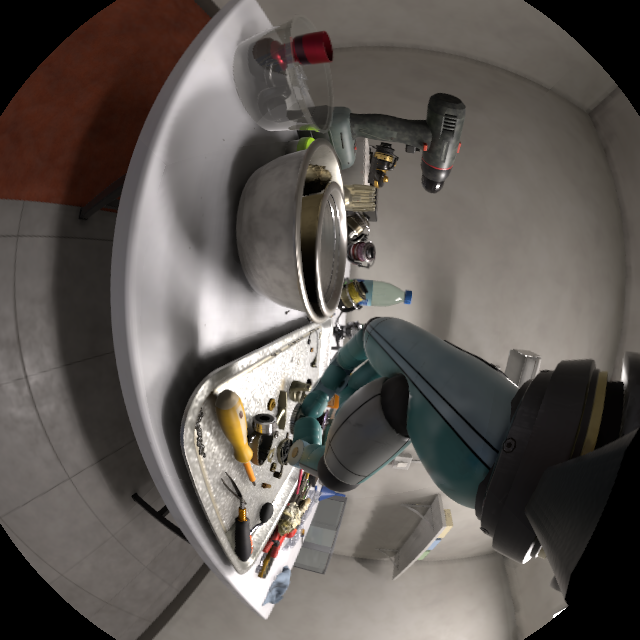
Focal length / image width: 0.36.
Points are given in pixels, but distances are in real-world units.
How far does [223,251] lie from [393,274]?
77.7 cm

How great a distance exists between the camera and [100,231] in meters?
0.472

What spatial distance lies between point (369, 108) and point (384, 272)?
83.3 cm

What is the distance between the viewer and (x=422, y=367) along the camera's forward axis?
7.8 centimetres

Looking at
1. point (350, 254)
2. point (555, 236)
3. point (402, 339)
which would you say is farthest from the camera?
point (555, 236)

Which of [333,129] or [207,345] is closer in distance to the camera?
[207,345]

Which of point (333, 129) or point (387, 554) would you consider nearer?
point (333, 129)

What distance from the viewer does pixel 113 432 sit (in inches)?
21.75

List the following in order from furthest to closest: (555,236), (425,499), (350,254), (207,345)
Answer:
(425,499)
(555,236)
(350,254)
(207,345)

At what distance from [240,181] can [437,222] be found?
847mm

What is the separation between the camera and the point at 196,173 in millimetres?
116

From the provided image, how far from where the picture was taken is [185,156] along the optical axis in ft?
0.333

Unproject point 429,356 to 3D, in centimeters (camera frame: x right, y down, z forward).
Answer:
(4.2, 1.4, 8.0)

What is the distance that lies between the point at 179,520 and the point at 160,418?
12.6 cm

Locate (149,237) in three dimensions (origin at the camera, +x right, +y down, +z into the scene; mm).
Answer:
(-94, -46, 96)

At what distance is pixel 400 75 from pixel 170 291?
148.1cm

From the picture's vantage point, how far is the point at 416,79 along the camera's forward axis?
2.083 feet

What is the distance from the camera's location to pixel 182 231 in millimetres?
119

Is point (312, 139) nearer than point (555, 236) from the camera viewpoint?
Yes

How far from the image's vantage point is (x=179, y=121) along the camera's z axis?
0.277 ft

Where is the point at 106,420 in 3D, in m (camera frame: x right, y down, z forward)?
(-0.804, 0.378, 0.531)

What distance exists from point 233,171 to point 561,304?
128.7cm

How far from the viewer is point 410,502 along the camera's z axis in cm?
94.5
